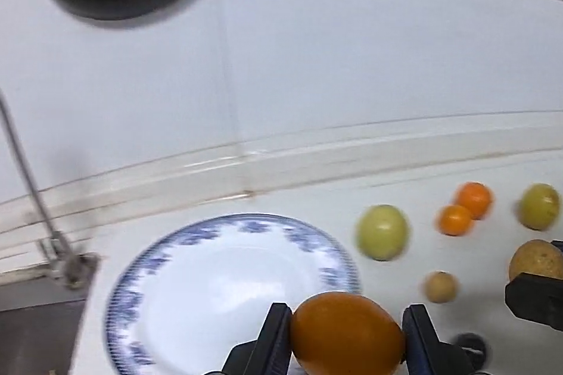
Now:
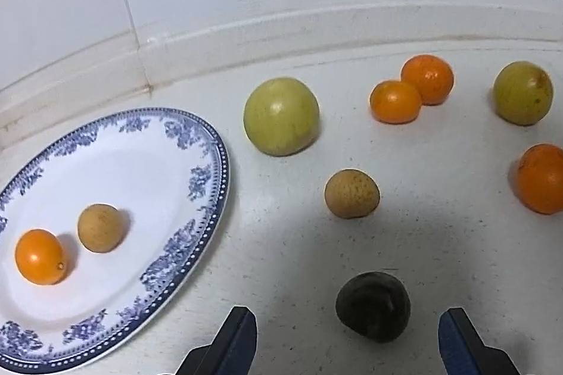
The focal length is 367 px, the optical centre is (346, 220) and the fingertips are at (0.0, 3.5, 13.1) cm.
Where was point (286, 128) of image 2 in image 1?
[390, 242]
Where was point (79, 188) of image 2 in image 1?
[209, 275]
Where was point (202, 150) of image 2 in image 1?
[327, 255]
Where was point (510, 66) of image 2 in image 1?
[530, 187]
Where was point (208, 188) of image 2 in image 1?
[343, 283]
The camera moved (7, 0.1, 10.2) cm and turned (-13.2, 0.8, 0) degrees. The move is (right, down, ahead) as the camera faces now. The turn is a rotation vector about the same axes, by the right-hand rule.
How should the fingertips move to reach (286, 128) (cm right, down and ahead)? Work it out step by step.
In image 1: (390, 242)
Lens distortion: small
Without the rotation = (390, 242) rotated by (13.2, -0.8, 0) degrees = (385, 157)
Parallax in x = 385 - 286 = 99 px
Pixels from centre = 385 - 346 = 39 px
Depth = (focal length · move right - pixels from centre · move ahead) / parallax = (367 · 7 - 39 · 10.2) / 99 = (2569 - 397.8) / 99 = 2171.2 / 99 = 21.9 cm
Right of the camera ≈ -3.7 cm
Down from the camera ≈ -5.7 cm
From the fingertips = (right, down, depth) - fingertips = (-3.7, -5.7, 21.9) - (0.0, 3.5, 13.1) = (-3.7, -9.2, 8.8) cm
Would closing now pinch that exact spot? no
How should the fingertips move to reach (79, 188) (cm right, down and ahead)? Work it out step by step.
In image 1: (209, 275)
Lens distortion: too large to triangulate
Depth by eye ≈ 21.2 cm
Right of the camera ≈ -19.2 cm
Down from the camera ≈ -2.3 cm
From the fingertips = (right, down, depth) - fingertips = (-19.2, -2.3, 21.2) - (0.0, 3.5, 13.1) = (-19.2, -5.8, 8.1) cm
Would closing now pinch that exact spot? no
